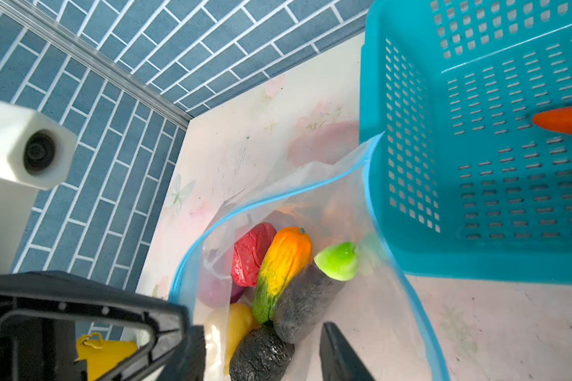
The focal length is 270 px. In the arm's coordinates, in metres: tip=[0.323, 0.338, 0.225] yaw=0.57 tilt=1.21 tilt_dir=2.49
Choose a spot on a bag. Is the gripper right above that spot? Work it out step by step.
Bag: at (385, 330)
Going straight down, the gripper lands at: (427, 362)
Offset right in the picture ≈ -0.027 m
Offset up in the picture ≈ 0.026 m
Picture right, in the arm's axes = (cos(yaw), sin(yaw)) = (cos(0.57), sin(0.57)) = (0.842, 0.540)
Picture up, in the arm's axes = (-sin(yaw), cos(yaw)) = (-0.540, 0.842)
Move = offset right × picture right + offset up × picture up = -0.027 × (0.842, 0.540) + 0.026 × (-0.540, 0.842) = (-0.037, 0.007) m
New position = tip + move = (0.323, 0.338) + (-0.037, 0.007) = (0.286, 0.345) m
Length of the move = √((-0.037)² + 0.007²) = 0.038 m
Lined up (within 0.02 m)? 0.038 ≥ 0.02, so no
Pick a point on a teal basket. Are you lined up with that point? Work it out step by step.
Teal basket: at (499, 34)
Going straight down, the gripper lands at: (427, 362)
Offset right in the picture ≈ 0.158 m
Offset up in the picture ≈ 0.255 m
Picture right, in the arm's axes = (cos(yaw), sin(yaw)) = (cos(0.57), sin(0.57)) = (0.842, 0.540)
Picture up, in the arm's axes = (-sin(yaw), cos(yaw)) = (-0.540, 0.842)
Move = offset right × picture right + offset up × picture up = 0.158 × (0.842, 0.540) + 0.255 × (-0.540, 0.842) = (-0.005, 0.300) m
New position = tip + move = (0.323, 0.338) + (-0.005, 0.300) = (0.318, 0.638) m
Length of the move = √((-0.005)² + 0.300²) = 0.300 m
Lined up (within 0.02 m)? 0.300 ≥ 0.02, so no
